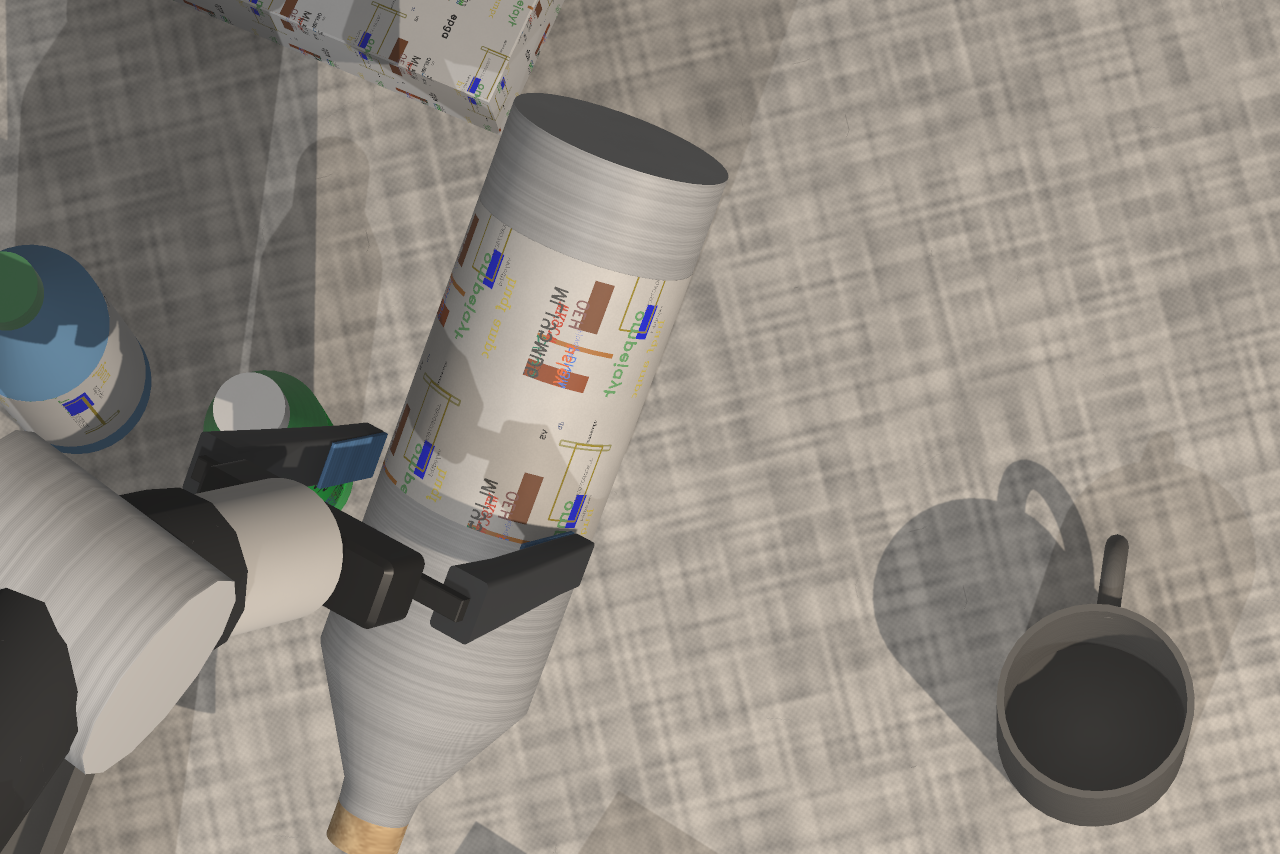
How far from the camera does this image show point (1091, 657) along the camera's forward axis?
1961 mm

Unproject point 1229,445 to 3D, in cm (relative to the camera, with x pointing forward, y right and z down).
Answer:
(198.2, 25.4, 0.8)

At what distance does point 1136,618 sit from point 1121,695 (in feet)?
0.257

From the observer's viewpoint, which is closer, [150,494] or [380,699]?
[150,494]

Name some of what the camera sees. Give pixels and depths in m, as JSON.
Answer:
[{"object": "mug", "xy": [1094, 708], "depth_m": 1.956}]

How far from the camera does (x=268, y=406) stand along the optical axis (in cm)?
188.4

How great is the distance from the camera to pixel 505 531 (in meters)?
1.770

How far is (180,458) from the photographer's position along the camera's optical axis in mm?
2015

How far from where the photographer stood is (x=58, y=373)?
1903 mm

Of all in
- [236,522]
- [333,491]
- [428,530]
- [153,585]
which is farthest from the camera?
[333,491]

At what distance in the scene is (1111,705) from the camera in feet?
6.416

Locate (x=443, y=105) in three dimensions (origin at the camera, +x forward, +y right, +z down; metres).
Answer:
(2.030, -0.087, -0.142)

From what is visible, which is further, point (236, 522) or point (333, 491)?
point (333, 491)

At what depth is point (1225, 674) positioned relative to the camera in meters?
1.959

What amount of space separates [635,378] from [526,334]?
0.163 feet

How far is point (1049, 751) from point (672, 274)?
1.055ft

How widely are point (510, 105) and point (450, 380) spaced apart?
0.293 meters

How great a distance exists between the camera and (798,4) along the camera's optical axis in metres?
2.042
